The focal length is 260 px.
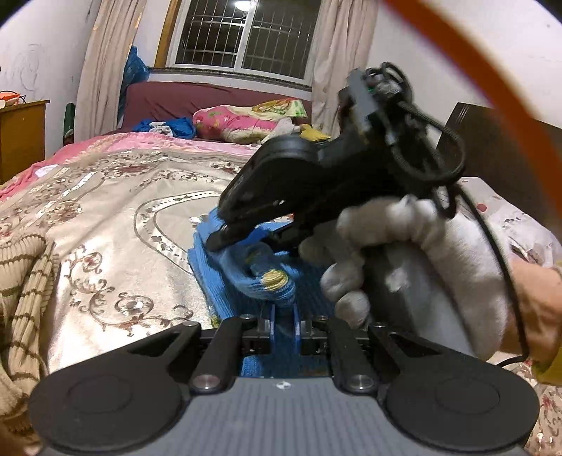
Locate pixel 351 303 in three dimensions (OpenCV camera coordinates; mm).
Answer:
(39, 34, 145)

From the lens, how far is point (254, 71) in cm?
193.1

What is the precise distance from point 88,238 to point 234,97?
6.336ft

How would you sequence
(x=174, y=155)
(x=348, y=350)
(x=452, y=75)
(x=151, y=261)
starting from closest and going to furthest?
(x=348, y=350) → (x=151, y=261) → (x=174, y=155) → (x=452, y=75)

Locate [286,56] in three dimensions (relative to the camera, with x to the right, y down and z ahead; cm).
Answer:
(3.3, -173.2, 197.2)

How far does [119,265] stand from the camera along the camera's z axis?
25.1 centimetres

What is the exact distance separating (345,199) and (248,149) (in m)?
1.014

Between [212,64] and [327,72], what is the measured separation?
3.369 ft

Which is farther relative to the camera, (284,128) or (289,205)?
(284,128)

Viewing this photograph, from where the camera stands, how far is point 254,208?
174 millimetres

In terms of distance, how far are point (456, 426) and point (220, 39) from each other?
2.664 metres

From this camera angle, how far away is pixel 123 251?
0.274 metres

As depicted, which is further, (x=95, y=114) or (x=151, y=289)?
(x=95, y=114)

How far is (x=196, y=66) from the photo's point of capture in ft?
5.942

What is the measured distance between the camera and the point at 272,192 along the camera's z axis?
0.163 m

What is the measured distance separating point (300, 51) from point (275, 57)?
9.88 inches

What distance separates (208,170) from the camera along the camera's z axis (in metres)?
0.641

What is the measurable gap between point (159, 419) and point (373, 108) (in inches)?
5.79

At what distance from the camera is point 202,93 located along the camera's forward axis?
5.785 ft

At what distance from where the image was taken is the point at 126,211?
0.357 meters

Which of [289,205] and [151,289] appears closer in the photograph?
[289,205]

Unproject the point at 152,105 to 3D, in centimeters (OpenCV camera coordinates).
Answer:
(-104.9, -111.7, 170.5)

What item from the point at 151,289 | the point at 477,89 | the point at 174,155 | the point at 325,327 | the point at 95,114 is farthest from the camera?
the point at 95,114
